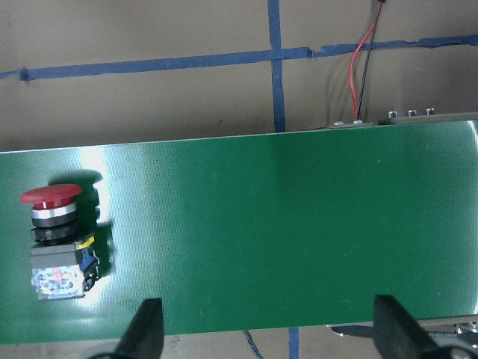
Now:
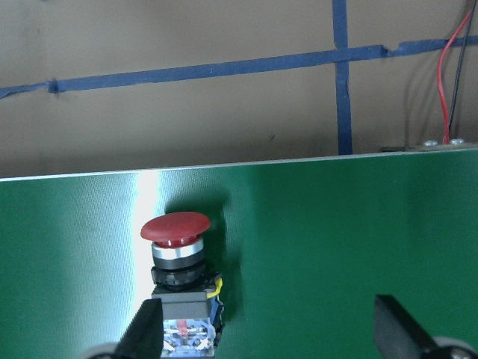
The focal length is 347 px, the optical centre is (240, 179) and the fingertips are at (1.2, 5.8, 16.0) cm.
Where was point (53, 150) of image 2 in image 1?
[18, 130]
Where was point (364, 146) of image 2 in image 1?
[294, 129]
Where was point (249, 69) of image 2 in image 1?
[201, 64]
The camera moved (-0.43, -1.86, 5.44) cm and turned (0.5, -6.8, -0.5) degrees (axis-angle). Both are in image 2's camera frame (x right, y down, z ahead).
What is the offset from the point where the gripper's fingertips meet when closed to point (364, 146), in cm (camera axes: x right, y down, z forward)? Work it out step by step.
Match in image 1: (294, 129)
Lens distortion: small
Without the rotation = (294, 129) rotated by (-0.5, 6.8, 0.5) degrees = (338, 131)
Disparity in x = 338 − 364 = -26 px
Pixels from centre = 338 − 240 = 98 px
Depth = (focal length × move right − pixels from centre × move ahead) / disparity = (347 × (-0.43) − 98 × 5.44) / (-26) = (-149.21 − 533.12) / (-26) = -682.33 / (-26) = 26.2 cm
Right of the camera = (x − centre x) × depth / focal length = (364 − 240) × 26.2 / 347 = 9.4 cm
Down from the camera = (y − centre y) × depth / focal length = (146 − 179) × 26.2 / 347 = -2.5 cm
Offset = (right, down, depth) − fingertips = (9.4, -2.5, 26.2) − (1.2, 5.8, 16.0) = (8.2, -8.3, 10.2) cm
Is that point where the fingertips would close? no
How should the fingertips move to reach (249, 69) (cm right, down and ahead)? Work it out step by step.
Match in image 1: (201, 64)
Lens distortion: small
Without the rotation = (201, 64) rotated by (-0.5, 6.8, 0.5) degrees = (243, 68)
Disparity in x = 243 − 249 = -6 px, too small to triangulate
Depth ≈ 27.2 cm
Right of the camera = (x − centre x) × depth / focal length = (249 − 240) × 27.2 / 347 = 0.7 cm
Down from the camera = (y − centre y) × depth / focal length = (69 − 179) × 27.2 / 347 = -8.6 cm
Offset = (right, down, depth) − fingertips = (0.7, -8.6, 27.2) − (1.2, 5.8, 16.0) = (-0.5, -14.4, 11.2) cm
Is that point where the fingertips would close? no
